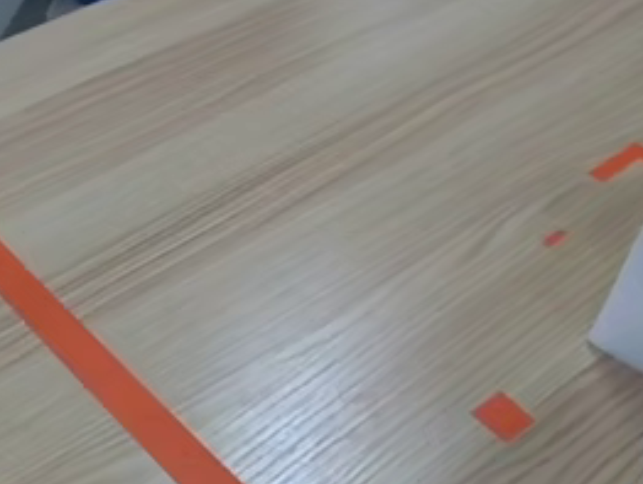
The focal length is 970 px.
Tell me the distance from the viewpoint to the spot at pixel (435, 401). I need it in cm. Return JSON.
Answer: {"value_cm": 41.1}
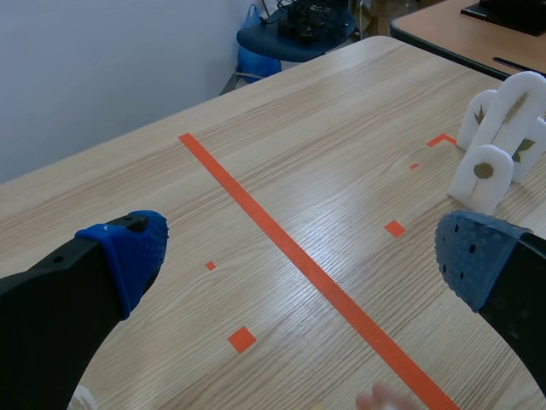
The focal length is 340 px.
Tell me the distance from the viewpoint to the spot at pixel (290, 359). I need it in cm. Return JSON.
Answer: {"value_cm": 30.5}
